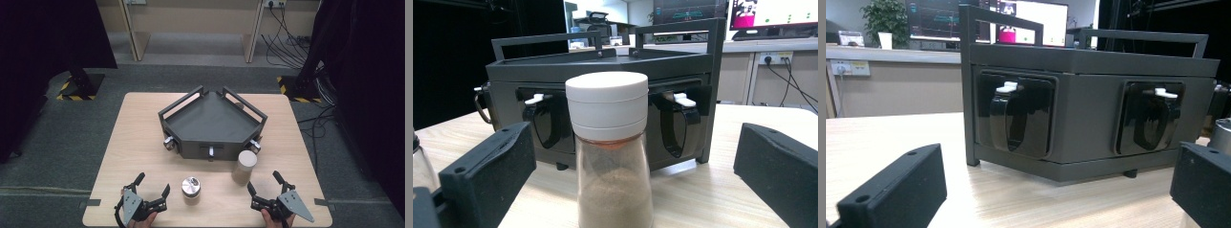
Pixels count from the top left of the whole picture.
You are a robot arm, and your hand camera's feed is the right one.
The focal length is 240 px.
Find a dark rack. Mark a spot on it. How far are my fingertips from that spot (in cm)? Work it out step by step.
Where the fingertips would meet: at (1058, 148), depth ≈ 11.4 cm
Dark rack: at (1091, 110), depth ≈ 22.8 cm
Forward = object depth − fingertip depth = 22.8 − 11.4 = 11.4 cm
Right of the fingertips ≈ 4.2 cm
Down from the fingertips ≈ -2.8 cm
Total distance = √(forward² + right² + down²) = √(11.4² + 4.2² + (-2.8)²) = 12.5 cm
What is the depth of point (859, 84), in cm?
143.6
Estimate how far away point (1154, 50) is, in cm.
137.1
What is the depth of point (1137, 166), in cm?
28.1
